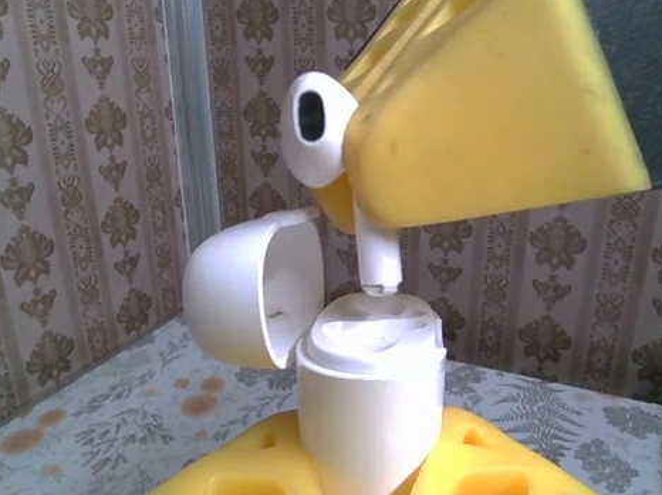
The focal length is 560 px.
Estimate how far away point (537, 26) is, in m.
0.068
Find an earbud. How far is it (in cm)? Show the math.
Position in the image: (317, 109)
Edge pixels: (303, 183), (326, 76)
Apparent span = √((326 − 303)² + (183 − 76)²) = 109 px
Real span ≈ 1.5 cm
Depth = focal length × real span / apparent span = 560 × 1.5 / 109 = 7.7 cm
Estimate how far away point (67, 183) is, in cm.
67.7
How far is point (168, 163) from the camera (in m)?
0.834
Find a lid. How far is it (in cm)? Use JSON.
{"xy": [254, 280], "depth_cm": 6.9}
